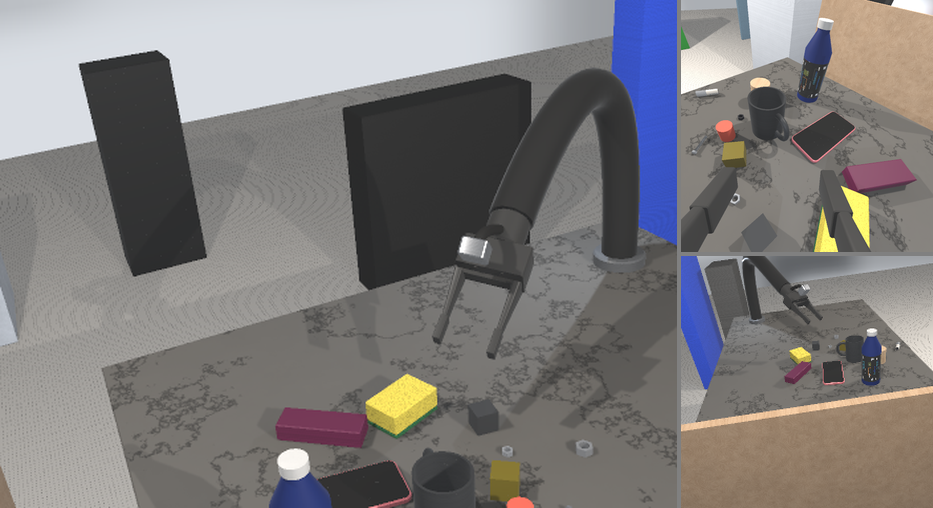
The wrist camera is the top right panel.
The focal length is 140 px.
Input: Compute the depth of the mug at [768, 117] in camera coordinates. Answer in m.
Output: The depth is 0.231 metres.
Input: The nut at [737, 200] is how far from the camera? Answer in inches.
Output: Approximately 7.6 inches.
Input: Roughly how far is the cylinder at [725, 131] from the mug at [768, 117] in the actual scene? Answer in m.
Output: ~0.084 metres
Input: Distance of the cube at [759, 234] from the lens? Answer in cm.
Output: About 15.7 centimetres from the camera.
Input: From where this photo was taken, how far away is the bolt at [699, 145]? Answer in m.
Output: 0.232 metres.
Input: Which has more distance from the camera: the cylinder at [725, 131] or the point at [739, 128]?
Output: The point at [739, 128], I'd say.
